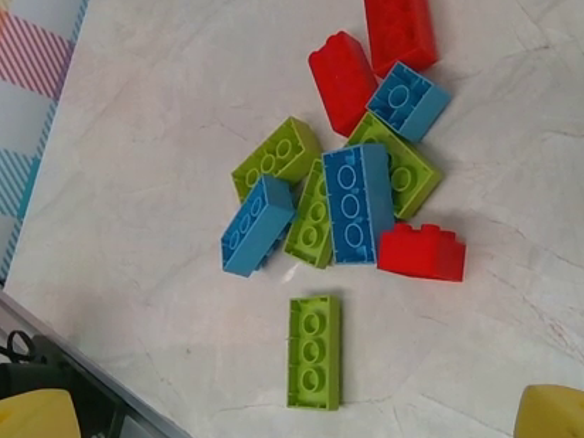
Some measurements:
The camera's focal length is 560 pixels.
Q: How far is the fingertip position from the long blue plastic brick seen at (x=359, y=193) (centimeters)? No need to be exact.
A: Around 22 centimeters to the long blue plastic brick seen at (x=359, y=193).
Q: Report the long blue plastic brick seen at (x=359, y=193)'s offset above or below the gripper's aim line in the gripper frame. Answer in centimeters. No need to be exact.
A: The up/down offset of the long blue plastic brick seen at (x=359, y=193) from the tool axis, in the gripper's own frame, is 6 centimeters down.
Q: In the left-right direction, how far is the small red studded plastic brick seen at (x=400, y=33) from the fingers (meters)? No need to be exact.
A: It comes to 0.06 meters right.
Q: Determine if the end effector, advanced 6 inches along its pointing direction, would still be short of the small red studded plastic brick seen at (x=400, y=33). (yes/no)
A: yes
